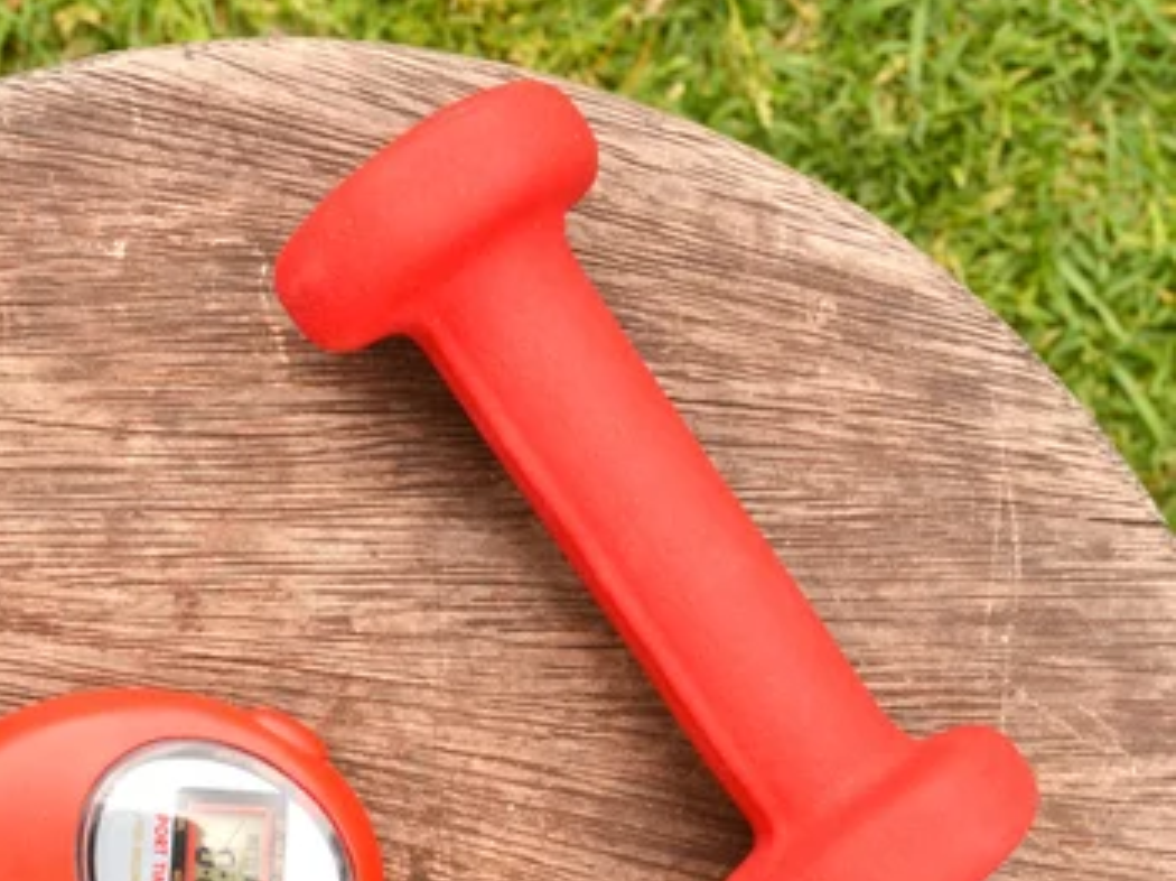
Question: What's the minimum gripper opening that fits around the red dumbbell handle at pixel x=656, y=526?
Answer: 2.6 cm

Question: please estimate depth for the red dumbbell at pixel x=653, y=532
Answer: 46.6 cm

